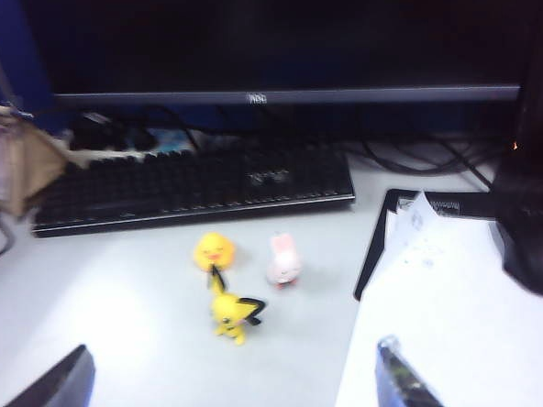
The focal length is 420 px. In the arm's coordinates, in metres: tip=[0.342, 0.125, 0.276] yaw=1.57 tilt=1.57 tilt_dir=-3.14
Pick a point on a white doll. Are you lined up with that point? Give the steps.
White doll: at (284, 260)
Spot straight below the gripper: below the image
Error right in the image ≈ -0.009 m
Error up in the image ≈ 0.242 m
Image right, in the arm's axes = (cos(yaw), sin(yaw)) = (cos(1.57), sin(1.57)) = (0.001, 1.000)
Image up, in the arm's axes = (-sin(yaw), cos(yaw)) = (-1.000, 0.001)
Move = error right * image right + error up * image up = -0.009 * (0.001, 1.000) + 0.242 * (-1.000, 0.001) = (-0.242, -0.009) m
New position = tip + move = (0.342, 0.125) + (-0.242, -0.009) = (0.100, 0.116) m
Length of the move = sqrt((-0.242)^2 + (-0.009)^2) = 0.242 m
Lined up (within 0.02 m)? 0.242 >= 0.02, so no
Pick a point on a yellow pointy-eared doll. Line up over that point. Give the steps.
Yellow pointy-eared doll: at (229, 313)
Spot straight below the gripper: below the image
Error right in the image ≈ -0.059 m
Error up in the image ≈ 0.192 m
Image right, in the arm's axes = (cos(yaw), sin(yaw)) = (cos(1.57), sin(1.57)) = (0.001, 1.000)
Image up, in the arm's axes = (-sin(yaw), cos(yaw)) = (-1.000, 0.001)
Move = error right * image right + error up * image up = -0.059 * (0.001, 1.000) + 0.192 * (-1.000, 0.001) = (-0.192, -0.059) m
New position = tip + move = (0.342, 0.125) + (-0.192, -0.059) = (0.150, 0.066) m
Length of the move = sqrt((-0.192)^2 + (-0.059)^2) = 0.201 m
Lined up before moving (within 0.02 m)? 0.201 >= 0.02, so no
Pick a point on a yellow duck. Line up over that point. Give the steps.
Yellow duck: at (214, 250)
Spot straight below the gripper: below the image
Error right in the image ≈ -0.088 m
Error up in the image ≈ 0.287 m
Image right, in the arm's axes = (cos(yaw), sin(yaw)) = (cos(1.57), sin(1.57)) = (0.001, 1.000)
Image up, in the arm's axes = (-sin(yaw), cos(yaw)) = (-1.000, 0.001)
Move = error right * image right + error up * image up = -0.088 * (0.001, 1.000) + 0.287 * (-1.000, 0.001) = (-0.287, -0.088) m
New position = tip + move = (0.342, 0.125) + (-0.287, -0.088) = (0.055, 0.037) m
Length of the move = sqrt((-0.287)^2 + (-0.088)^2) = 0.300 m
Lined up before moving (within 0.02 m)? 0.300 >= 0.02, so no
